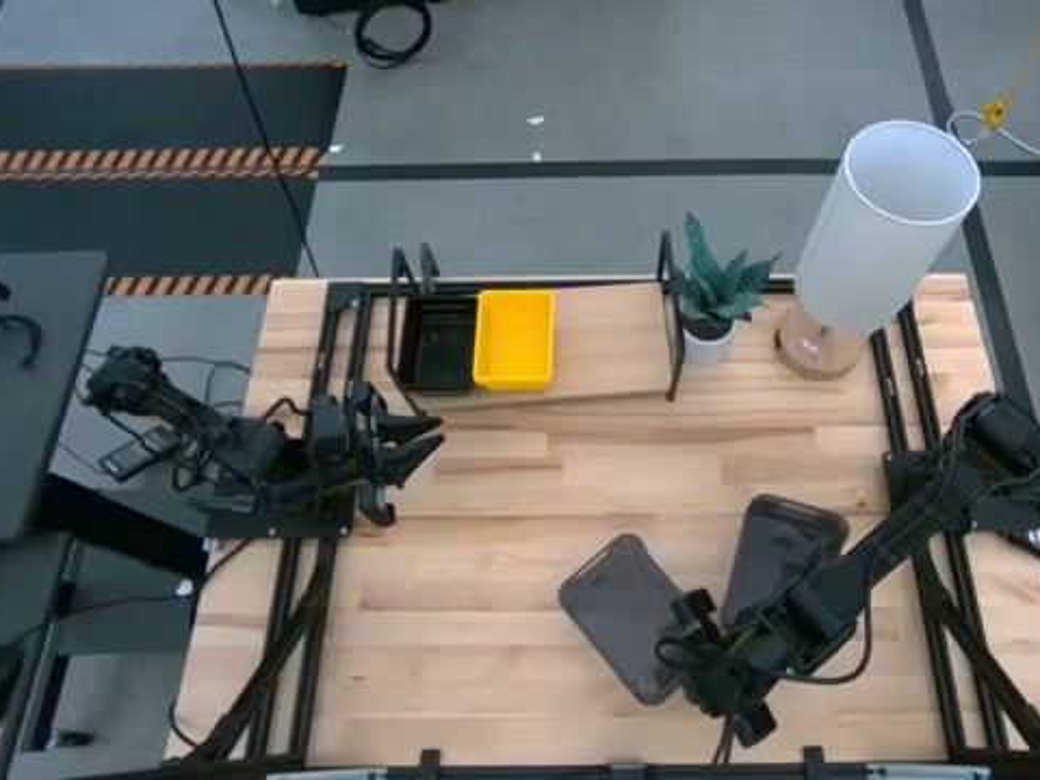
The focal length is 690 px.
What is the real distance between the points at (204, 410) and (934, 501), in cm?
82.1
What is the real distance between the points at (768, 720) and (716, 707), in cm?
9.3
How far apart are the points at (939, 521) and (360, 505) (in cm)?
58.1
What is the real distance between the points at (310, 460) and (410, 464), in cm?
11.0
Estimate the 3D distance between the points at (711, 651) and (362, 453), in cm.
45.9
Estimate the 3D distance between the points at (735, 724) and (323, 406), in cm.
58.2
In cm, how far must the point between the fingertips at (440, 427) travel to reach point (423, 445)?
3.1
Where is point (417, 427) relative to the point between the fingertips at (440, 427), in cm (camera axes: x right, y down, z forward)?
-3.1, 0.1, 1.0
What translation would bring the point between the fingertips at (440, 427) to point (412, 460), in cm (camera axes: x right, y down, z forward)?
-3.1, 3.7, -0.9
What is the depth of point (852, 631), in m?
0.693
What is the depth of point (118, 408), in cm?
87.3
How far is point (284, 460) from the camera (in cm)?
75.4
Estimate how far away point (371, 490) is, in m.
0.743
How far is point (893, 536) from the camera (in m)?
0.666
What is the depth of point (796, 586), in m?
0.705
